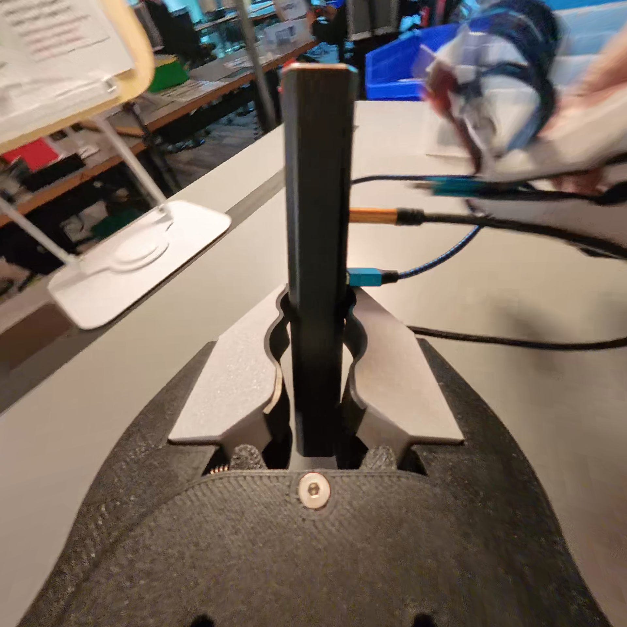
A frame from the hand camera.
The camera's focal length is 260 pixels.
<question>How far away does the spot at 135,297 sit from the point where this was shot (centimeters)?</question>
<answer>about 30.9 centimeters</answer>
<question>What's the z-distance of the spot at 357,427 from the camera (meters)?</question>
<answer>about 0.072 meters</answer>
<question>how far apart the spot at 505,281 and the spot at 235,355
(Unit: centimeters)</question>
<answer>about 25.9 centimeters</answer>
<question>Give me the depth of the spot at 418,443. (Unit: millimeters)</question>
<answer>about 63 millimeters</answer>
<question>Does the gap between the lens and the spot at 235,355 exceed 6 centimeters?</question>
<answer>yes</answer>
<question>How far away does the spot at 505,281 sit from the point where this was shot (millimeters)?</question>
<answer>about 242 millimeters</answer>
